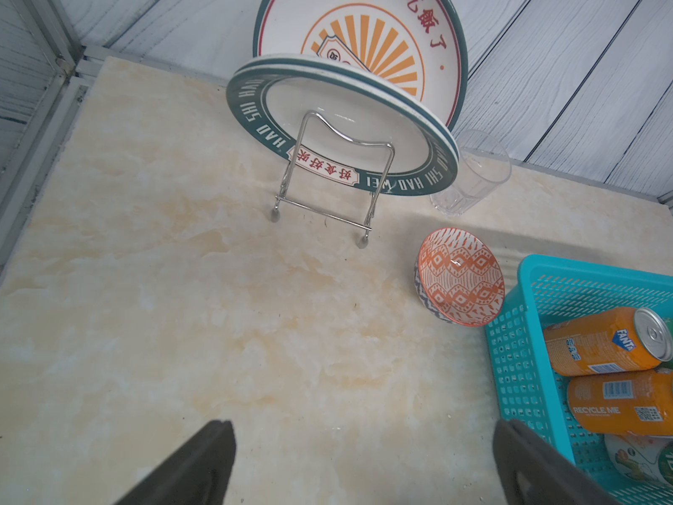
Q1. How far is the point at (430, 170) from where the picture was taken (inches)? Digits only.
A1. 10

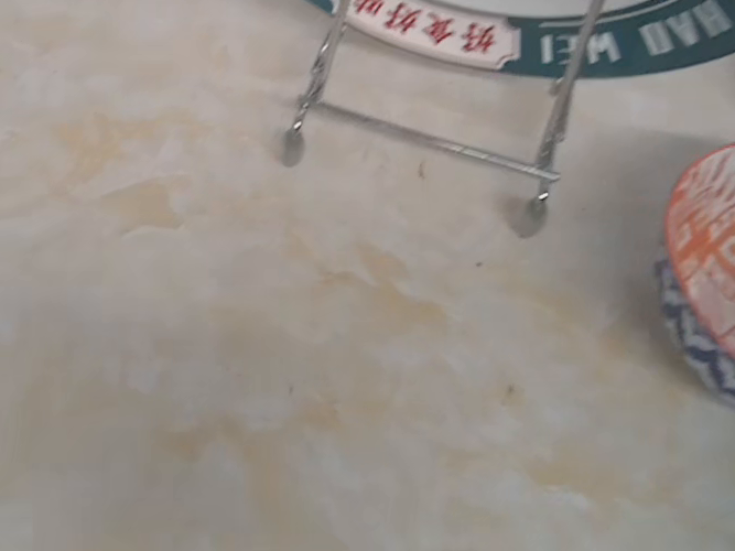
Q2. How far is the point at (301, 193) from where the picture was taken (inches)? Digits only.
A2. 13

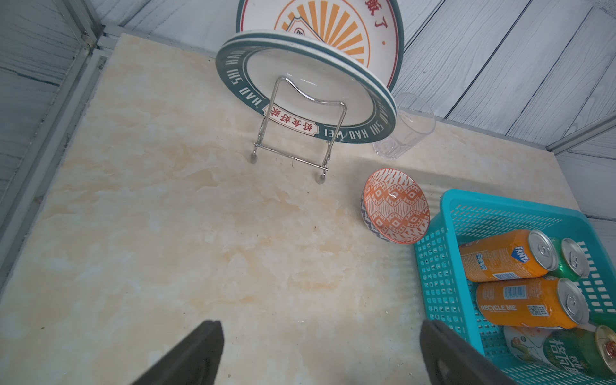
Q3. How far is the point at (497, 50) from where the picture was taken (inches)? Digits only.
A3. 16

